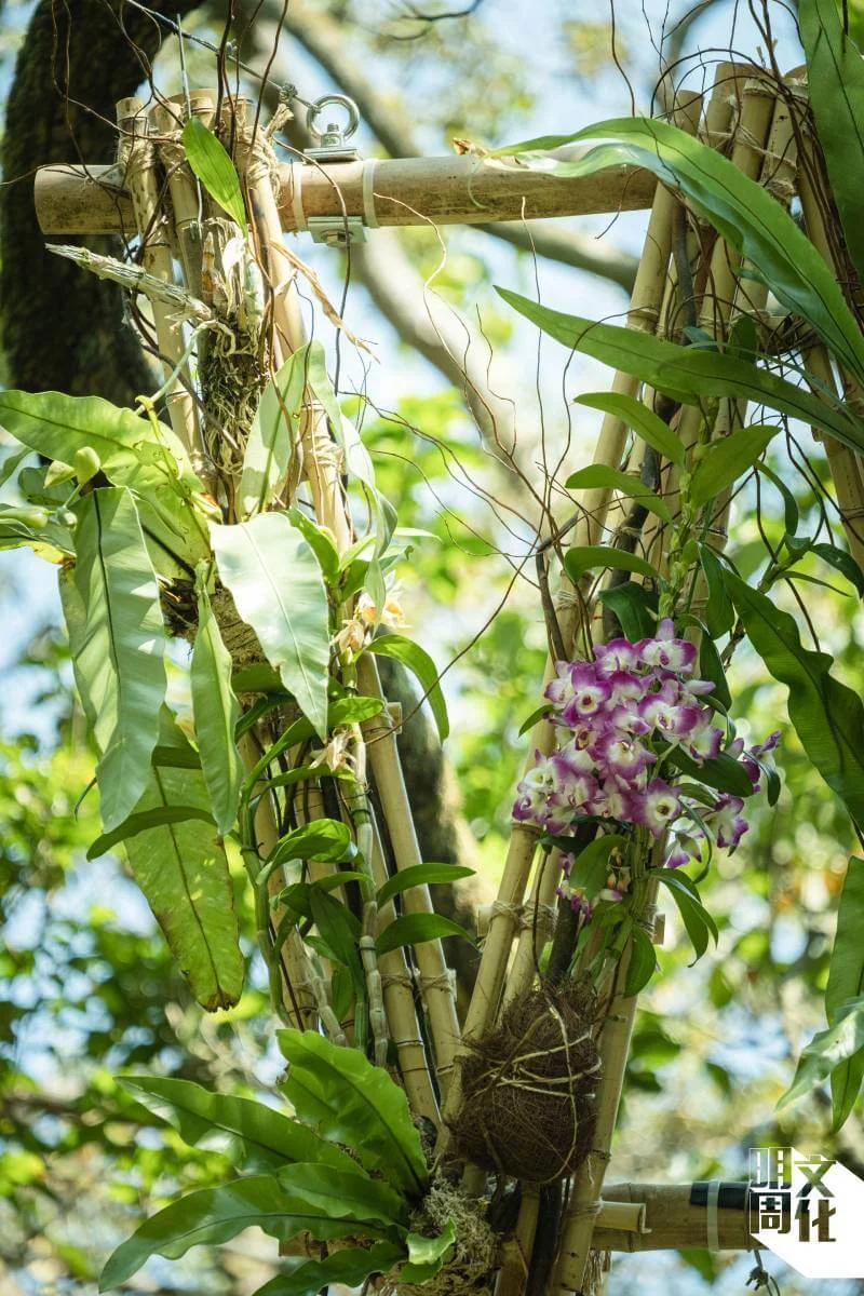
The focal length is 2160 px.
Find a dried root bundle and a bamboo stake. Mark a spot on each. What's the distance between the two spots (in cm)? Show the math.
Dried root bundle: at (532, 1087), depth ≈ 153.7 cm
Bamboo stake: at (540, 732), depth ≈ 168.0 cm
Offset across the image ≈ 24.7 cm
Depth offset = 168.0 - 153.7 = 14.3 cm
Distance = √(offset across the image² + depth offset²) = √(24.7² + 14.3²) = 28.5 cm
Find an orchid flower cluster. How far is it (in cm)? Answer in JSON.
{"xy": [635, 753], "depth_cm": 152.6}
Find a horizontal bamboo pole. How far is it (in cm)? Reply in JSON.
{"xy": [345, 187], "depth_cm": 179.4}
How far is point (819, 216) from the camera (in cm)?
171.8
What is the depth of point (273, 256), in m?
1.743
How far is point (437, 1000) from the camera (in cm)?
170.5
